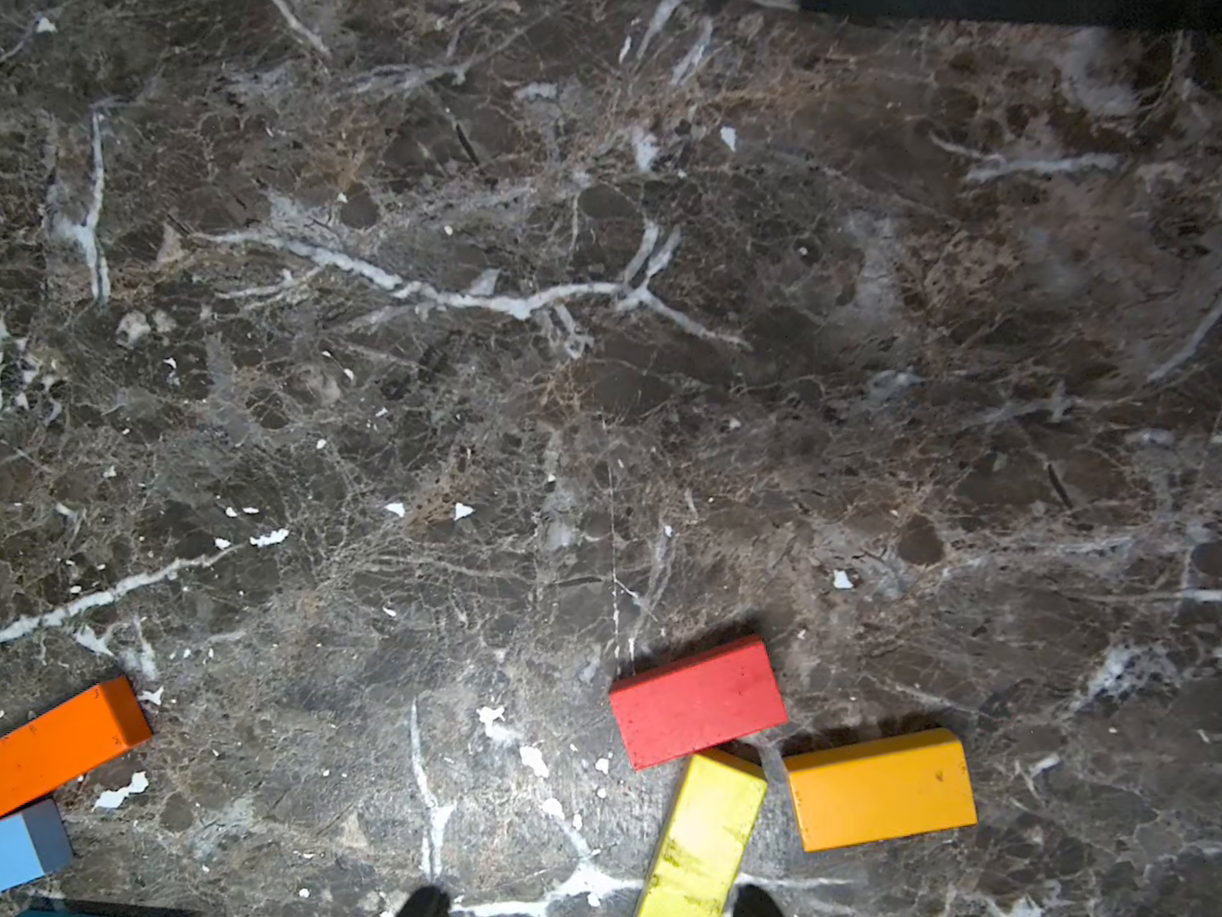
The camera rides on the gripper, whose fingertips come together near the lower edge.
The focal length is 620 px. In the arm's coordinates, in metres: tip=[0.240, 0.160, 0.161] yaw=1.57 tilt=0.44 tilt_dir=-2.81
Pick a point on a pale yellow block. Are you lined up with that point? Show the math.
Pale yellow block: at (695, 870)
Going straight down, the gripper lands at: (645, 679)
Gap right in the picture ≈ 0.020 m
Gap up in the picture ≈ -0.069 m
Picture right, in the arm's axes = (cos(yaw), sin(yaw)) = (cos(1.57), sin(1.57)) = (0.001, 1.000)
Picture up, in the arm's axes = (-sin(yaw), cos(yaw)) = (-1.000, 0.001)
Move = gap right × picture right + gap up × picture up = 0.020 × (0.001, 1.000) + (-0.069) × (-1.000, 0.001) = (0.069, 0.020) m
Goal = tip + move = (0.240, 0.160) + (0.069, 0.020) = (0.309, 0.180) m
Length of the move = √(0.069² + 0.020²) = 0.072 m
Lined up (within 0.02 m)? 0.072 ≥ 0.02, so no
